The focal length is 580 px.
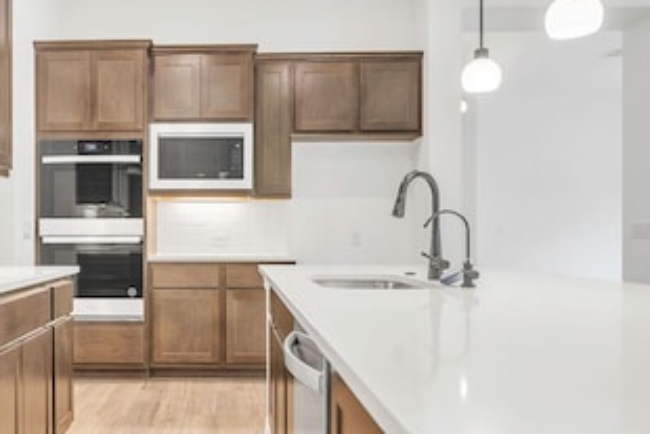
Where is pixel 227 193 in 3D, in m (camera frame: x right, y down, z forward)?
(-0.74, -0.17, 4.17)

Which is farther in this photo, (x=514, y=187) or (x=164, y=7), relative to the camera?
(x=514, y=187)

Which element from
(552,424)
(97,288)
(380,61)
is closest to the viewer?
(552,424)

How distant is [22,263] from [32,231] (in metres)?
0.23

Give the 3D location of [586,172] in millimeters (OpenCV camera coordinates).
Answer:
(2939, -503, 7614)

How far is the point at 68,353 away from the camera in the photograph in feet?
8.24

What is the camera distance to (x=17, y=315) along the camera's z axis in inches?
73.8

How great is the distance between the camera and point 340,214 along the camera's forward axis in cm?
473

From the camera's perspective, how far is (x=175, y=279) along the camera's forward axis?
3.92m

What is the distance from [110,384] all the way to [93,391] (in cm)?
17

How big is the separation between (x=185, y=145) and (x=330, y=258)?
149 cm

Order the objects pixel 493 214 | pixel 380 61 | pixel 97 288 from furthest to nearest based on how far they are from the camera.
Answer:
pixel 493 214, pixel 380 61, pixel 97 288

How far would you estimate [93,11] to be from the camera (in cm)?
437

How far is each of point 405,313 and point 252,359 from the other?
293 centimetres

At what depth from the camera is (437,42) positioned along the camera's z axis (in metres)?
4.37

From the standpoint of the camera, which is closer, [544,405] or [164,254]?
[544,405]

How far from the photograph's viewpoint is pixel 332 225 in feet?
15.5

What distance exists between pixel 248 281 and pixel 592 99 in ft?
17.7

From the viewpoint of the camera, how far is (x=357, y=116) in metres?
4.43

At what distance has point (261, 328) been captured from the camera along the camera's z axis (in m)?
3.99

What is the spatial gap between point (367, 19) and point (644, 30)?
2.02m

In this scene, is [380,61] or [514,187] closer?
[380,61]

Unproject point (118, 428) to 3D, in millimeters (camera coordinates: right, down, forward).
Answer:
(-1088, 1114, 2842)
